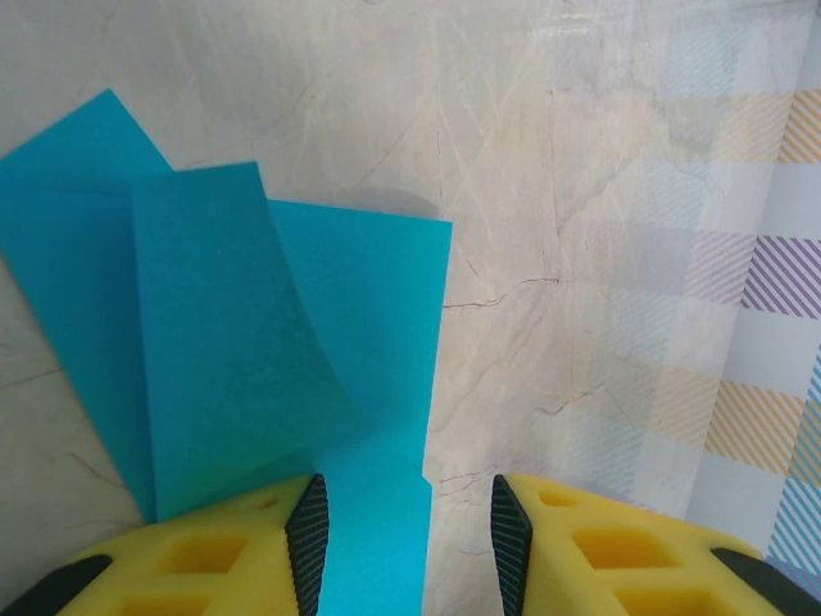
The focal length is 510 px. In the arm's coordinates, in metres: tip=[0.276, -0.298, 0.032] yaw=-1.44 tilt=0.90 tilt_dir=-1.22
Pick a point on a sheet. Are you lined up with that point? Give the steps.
Sheet: pixel (245, 347)
Spot straight below the gripper: (358, 475)
Error right in the image ~ -0.022 m
Error up in the image ~ 0.033 m
Image right, in the arm's axes = (cos(yaw), sin(yaw)) = (cos(-1.44), sin(-1.44)) = (0.130, -0.991)
Image up, in the arm's axes = (-sin(yaw), cos(yaw)) = (0.991, 0.130)
Move = error right * image right + error up * image up = -0.022 * (0.130, -0.991) + 0.033 * (0.991, 0.130) = (0.030, 0.026) m
Goal = tip + move = (0.276, -0.298) + (0.030, 0.026) = (0.306, -0.272) m
Distance to move = sqrt(0.030**2 + 0.026**2) = 0.040 m
Lined up (within 0.02 m)? 0.040 >= 0.02, so no
